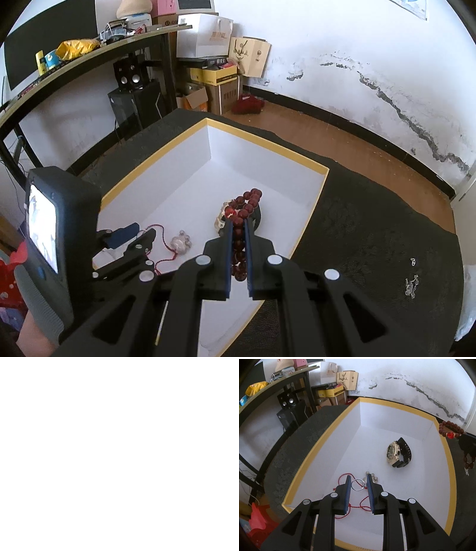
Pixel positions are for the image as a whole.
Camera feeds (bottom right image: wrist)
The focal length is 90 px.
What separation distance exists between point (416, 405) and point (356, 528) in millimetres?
1676

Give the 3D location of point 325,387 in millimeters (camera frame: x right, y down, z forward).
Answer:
(-369, -763, 765)

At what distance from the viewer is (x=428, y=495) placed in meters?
0.145

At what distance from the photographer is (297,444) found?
0.279m

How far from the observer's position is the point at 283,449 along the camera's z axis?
10.65 inches

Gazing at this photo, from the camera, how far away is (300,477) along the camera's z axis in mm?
105

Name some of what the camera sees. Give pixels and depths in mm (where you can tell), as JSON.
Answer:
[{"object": "silver ring", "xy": [358, 484]}, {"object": "watch", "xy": [399, 453], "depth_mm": 188}, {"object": "red cord", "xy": [360, 506]}]

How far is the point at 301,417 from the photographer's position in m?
0.763

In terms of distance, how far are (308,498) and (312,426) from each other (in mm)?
303

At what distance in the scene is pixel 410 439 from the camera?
265mm

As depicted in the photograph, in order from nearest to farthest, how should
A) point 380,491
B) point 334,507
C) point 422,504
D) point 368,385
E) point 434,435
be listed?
point 334,507 < point 380,491 < point 422,504 < point 434,435 < point 368,385

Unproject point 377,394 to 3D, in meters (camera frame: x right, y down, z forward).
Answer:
(0.326, -0.989, 1.229)

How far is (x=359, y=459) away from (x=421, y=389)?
1.530 m

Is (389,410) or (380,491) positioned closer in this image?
(380,491)

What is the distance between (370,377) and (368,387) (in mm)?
179

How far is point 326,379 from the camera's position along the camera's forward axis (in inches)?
32.43

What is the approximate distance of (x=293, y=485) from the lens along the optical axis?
0.303 feet

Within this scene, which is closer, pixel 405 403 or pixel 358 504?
pixel 358 504
